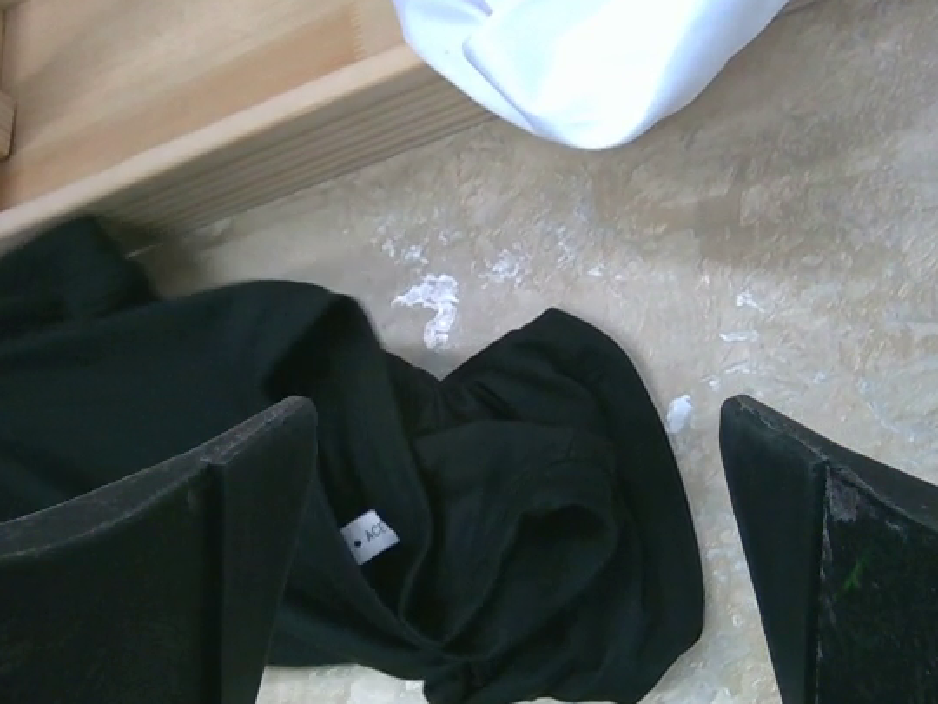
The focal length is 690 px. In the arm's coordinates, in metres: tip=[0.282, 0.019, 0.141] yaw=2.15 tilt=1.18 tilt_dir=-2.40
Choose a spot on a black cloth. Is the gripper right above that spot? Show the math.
Black cloth: at (539, 576)
Going straight down, the gripper lands at: (637, 456)
Error right in the image ≈ -0.033 m
Error up in the image ≈ -0.043 m
Image right, in the arm's axes = (cos(yaw), sin(yaw)) = (cos(2.15), sin(2.15)) = (-0.547, 0.837)
Image up, in the arm's axes = (-sin(yaw), cos(yaw)) = (-0.837, -0.547)
Move = error right * image right + error up * image up = -0.033 * (-0.547, 0.837) + (-0.043) * (-0.837, -0.547) = (0.054, -0.004) m
Target = tip + move = (0.282, 0.019) + (0.054, -0.004) = (0.336, 0.015) m
Length of the move = sqrt(0.054^2 + (-0.004)^2) = 0.054 m
Lined up (within 0.02 m)? 0.054 >= 0.02, so no
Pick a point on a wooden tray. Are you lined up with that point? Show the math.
Wooden tray: at (204, 63)
Going straight down, the gripper lands at: (637, 456)
Error right in the image ≈ -0.245 m
Error up in the image ≈ 0.236 m
Image right, in the arm's axes = (cos(yaw), sin(yaw)) = (cos(2.15), sin(2.15)) = (-0.547, 0.837)
Image up, in the arm's axes = (-sin(yaw), cos(yaw)) = (-0.837, -0.547)
Move = error right * image right + error up * image up = -0.245 * (-0.547, 0.837) + 0.236 * (-0.837, -0.547) = (-0.064, -0.334) m
Target = tip + move = (0.282, 0.019) + (-0.064, -0.334) = (0.218, -0.315) m
Length of the move = sqrt((-0.064)^2 + (-0.334)^2) = 0.340 m
Lined up (within 0.02 m)? 0.340 >= 0.02, so no
